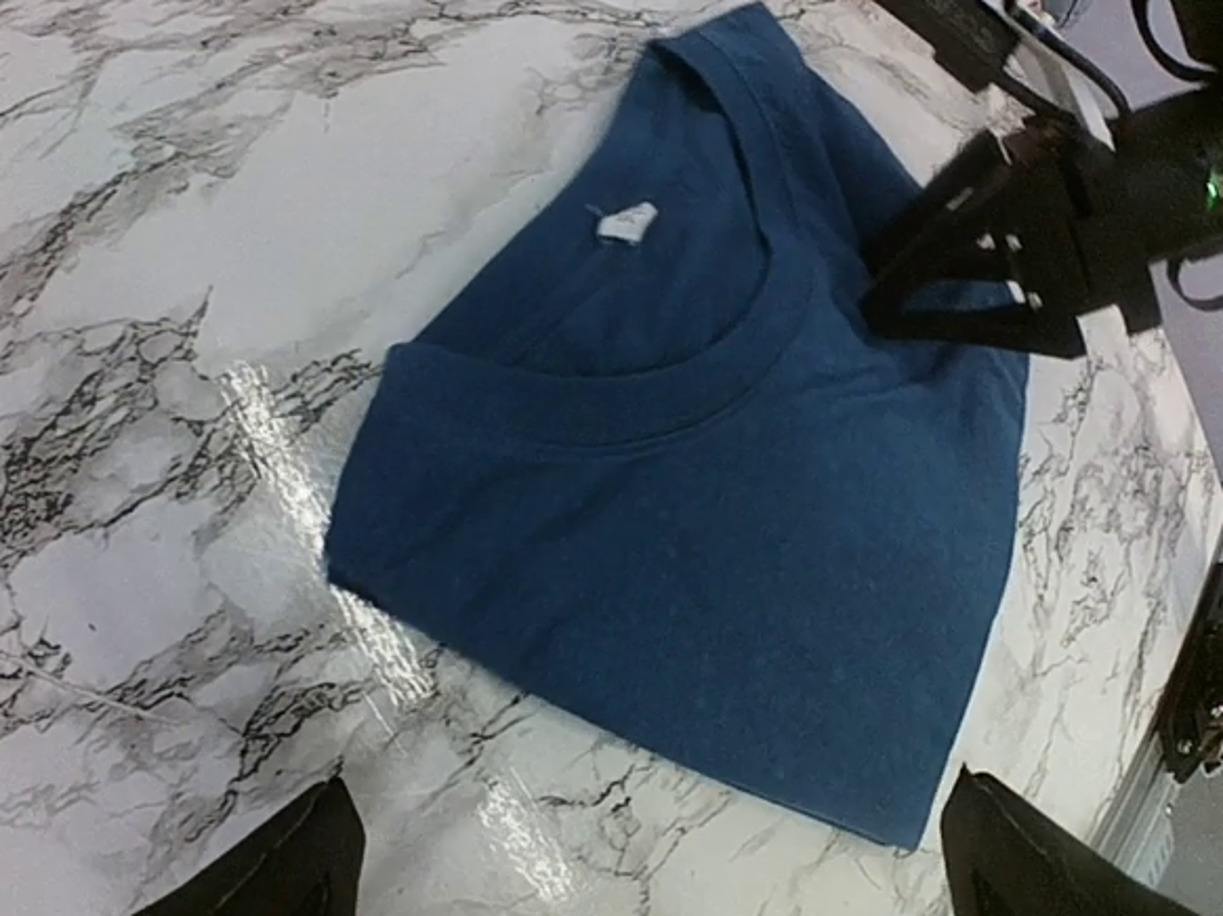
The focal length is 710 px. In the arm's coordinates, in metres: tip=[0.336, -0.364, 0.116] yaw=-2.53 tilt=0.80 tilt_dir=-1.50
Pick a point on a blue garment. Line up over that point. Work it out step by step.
Blue garment: pixel (648, 480)
Spot straight below the gripper: (477, 734)
Gap right in the picture ≈ 0.050 m
Gap up in the picture ≈ 0.075 m
Picture right, in the arm's axes = (cos(yaw), sin(yaw)) = (cos(-2.53), sin(-2.53)) = (-0.819, -0.574)
Picture up, in the arm's axes = (-sin(yaw), cos(yaw)) = (0.574, -0.819)
Move = gap right * picture right + gap up * picture up = 0.050 * (-0.819, -0.574) + 0.075 * (0.574, -0.819) = (0.002, -0.090) m
Goal = tip + move = (0.336, -0.364) + (0.002, -0.090) = (0.338, -0.454) m
Distance to move = sqrt(0.002^2 + (-0.090)^2) = 0.090 m
Lined up before the move (within 0.02 m)? 0.090 >= 0.02, so no
